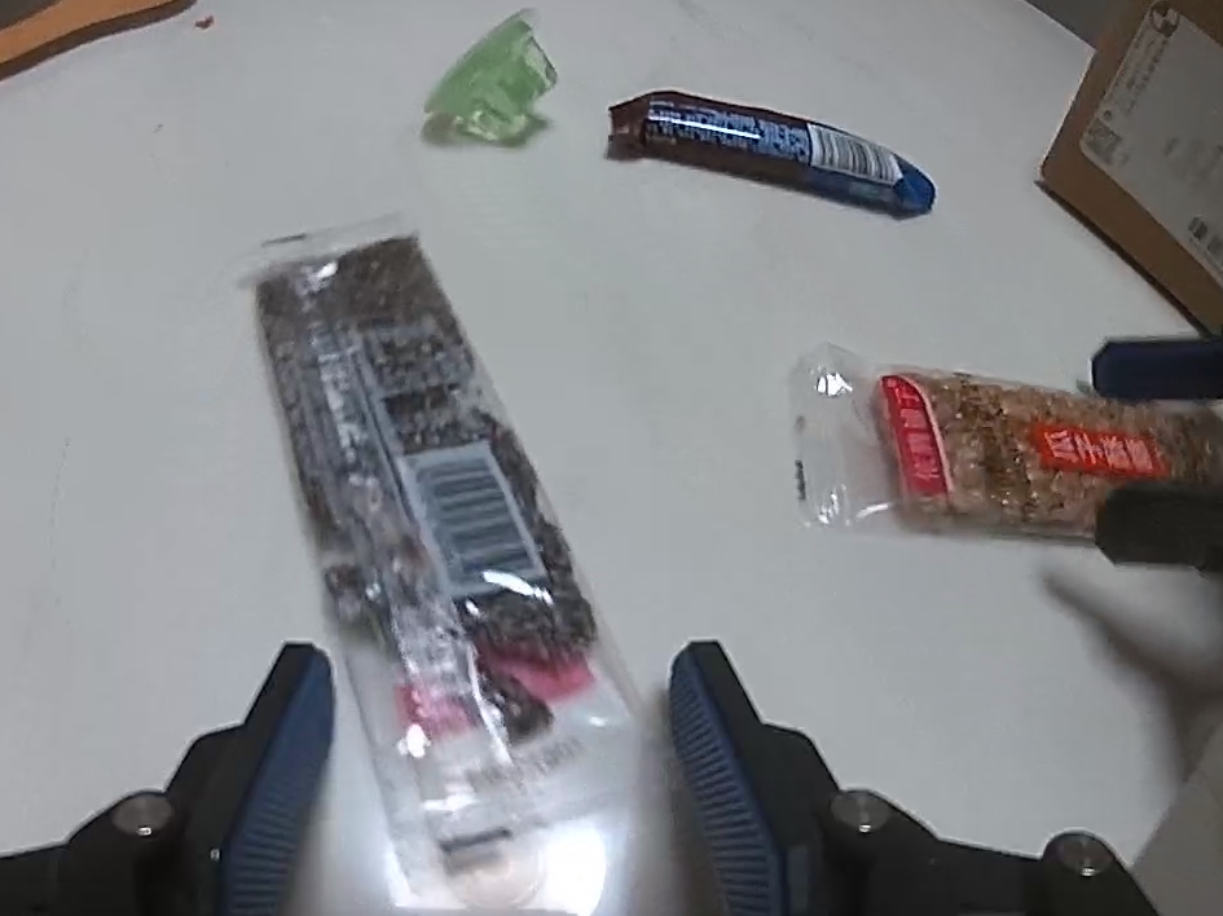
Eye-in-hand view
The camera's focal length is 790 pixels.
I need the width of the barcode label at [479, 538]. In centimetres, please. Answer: 1.9 centimetres
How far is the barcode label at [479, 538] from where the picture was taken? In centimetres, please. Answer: 14.6 centimetres
